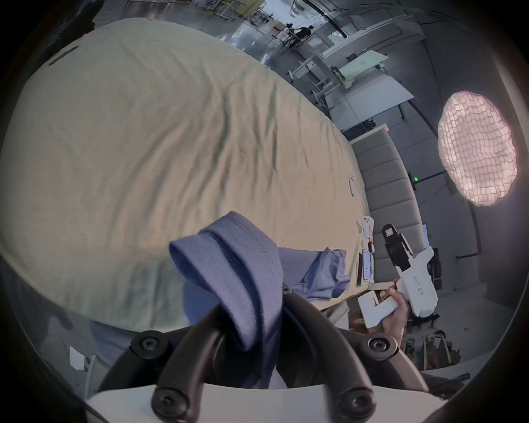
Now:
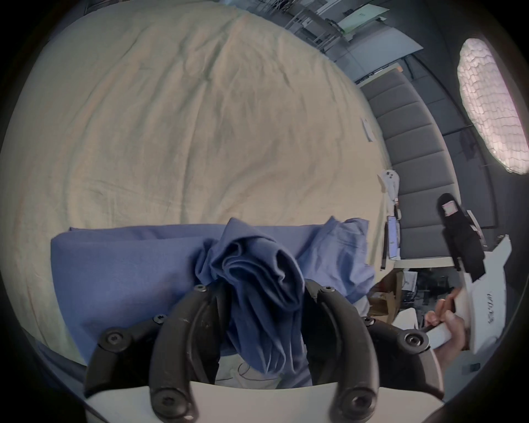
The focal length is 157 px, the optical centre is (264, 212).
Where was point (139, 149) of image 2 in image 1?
[254, 211]
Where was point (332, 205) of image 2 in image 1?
[323, 242]
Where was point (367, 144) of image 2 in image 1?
[351, 198]
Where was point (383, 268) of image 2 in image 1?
[358, 285]
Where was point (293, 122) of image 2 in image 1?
[309, 195]
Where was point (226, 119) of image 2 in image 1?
[284, 197]
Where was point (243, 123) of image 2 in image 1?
[290, 199]
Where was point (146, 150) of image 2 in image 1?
[257, 212]
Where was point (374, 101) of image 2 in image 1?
[362, 157]
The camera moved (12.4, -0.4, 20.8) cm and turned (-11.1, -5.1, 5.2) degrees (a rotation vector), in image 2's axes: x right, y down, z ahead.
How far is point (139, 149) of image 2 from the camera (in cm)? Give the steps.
Same point in image 1: (254, 211)
Lens distortion: too large to triangulate
Depth: about 11.0 cm
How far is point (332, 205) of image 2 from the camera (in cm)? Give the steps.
Same point in image 1: (323, 242)
Lens distortion: small
Corrected for the turn = (323, 242) rotated by (11.1, 5.1, -5.2) degrees = (340, 206)
Parallax in x = 340 - 332 = 8 px, too small to triangulate
Depth: about 25.7 cm
